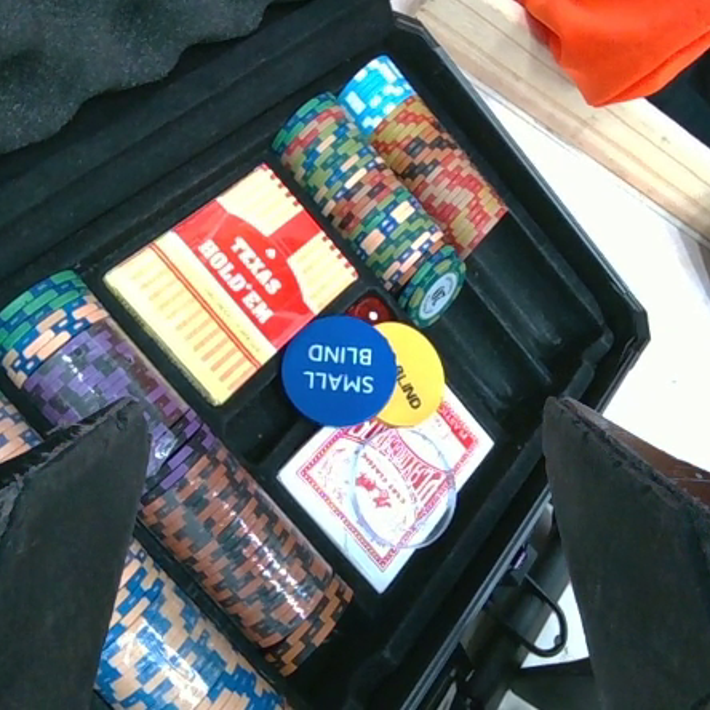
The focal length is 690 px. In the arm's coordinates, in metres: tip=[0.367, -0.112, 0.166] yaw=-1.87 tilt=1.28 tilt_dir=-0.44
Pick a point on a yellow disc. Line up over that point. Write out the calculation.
Yellow disc: pixel (414, 402)
Going straight down, the gripper lands at: (213, 485)
Gap right in the image ≈ 0.093 m
Gap up in the image ≈ 0.045 m
Image right, in the arm's axes = (cos(yaw), sin(yaw)) = (cos(-1.87), sin(-1.87)) = (-0.295, -0.956)
Image up, in the arm's axes = (-sin(yaw), cos(yaw)) = (0.956, -0.295)
Move = gap right × image right + gap up × image up = 0.093 × (-0.295, -0.956) + 0.045 × (0.956, -0.295) = (0.016, -0.102) m
Goal = tip + move = (0.367, -0.112) + (0.016, -0.102) = (0.383, -0.214) m
Distance to move = √(0.016² + (-0.102)²) = 0.103 m
Already lined up (within 0.02 m)? 0.103 ≥ 0.02, so no
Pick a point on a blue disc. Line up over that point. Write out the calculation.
Blue disc: pixel (339, 366)
Going straight down, the gripper lands at: (213, 485)
Gap right in the image ≈ 0.054 m
Gap up in the image ≈ 0.054 m
Image right, in the arm's axes = (cos(yaw), sin(yaw)) = (cos(-1.87), sin(-1.87)) = (-0.295, -0.956)
Image up, in the arm's axes = (-sin(yaw), cos(yaw)) = (0.956, -0.295)
Move = gap right × image right + gap up × image up = 0.054 × (-0.295, -0.956) + 0.054 × (0.956, -0.295) = (0.036, -0.068) m
Goal = tip + move = (0.367, -0.112) + (0.036, -0.068) = (0.403, -0.180) m
Distance to move = √(0.036² + (-0.068)²) = 0.077 m
Already lined up (within 0.02 m)? 0.077 ≥ 0.02, so no
